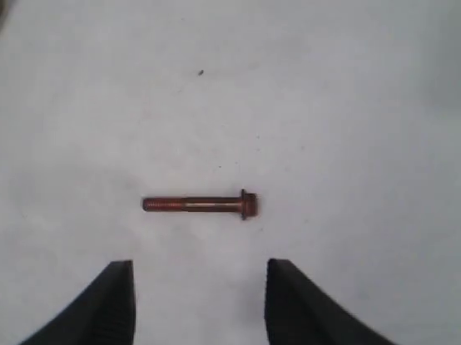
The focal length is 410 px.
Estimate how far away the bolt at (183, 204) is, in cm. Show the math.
Physical span ≈ 7.3 cm
Endpoints: (142, 204), (258, 204)
Apparent span = 258 - 142 = 116 px
Distance from the camera = focal length * physical span / apparent span = 410 * 7.3 / 116 = 25.8 cm
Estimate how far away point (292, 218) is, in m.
0.25
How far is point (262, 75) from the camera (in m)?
0.28
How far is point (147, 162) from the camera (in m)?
0.28
